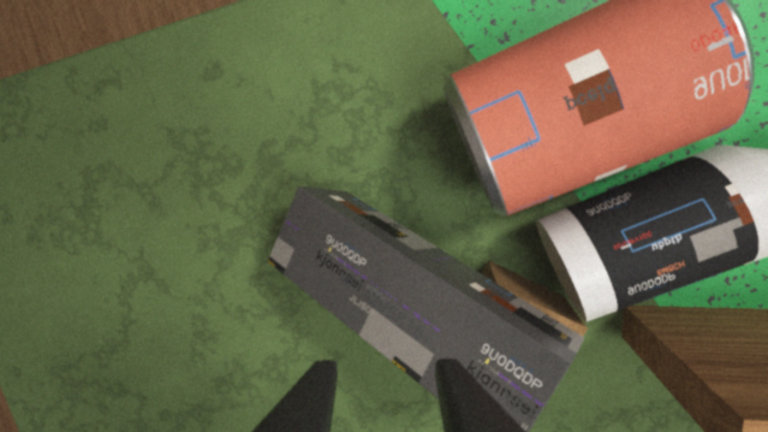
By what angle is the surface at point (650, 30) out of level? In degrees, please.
26
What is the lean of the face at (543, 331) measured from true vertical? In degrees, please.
0
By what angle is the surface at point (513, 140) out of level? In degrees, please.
2
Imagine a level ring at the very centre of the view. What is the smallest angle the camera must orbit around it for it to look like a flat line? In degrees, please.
77
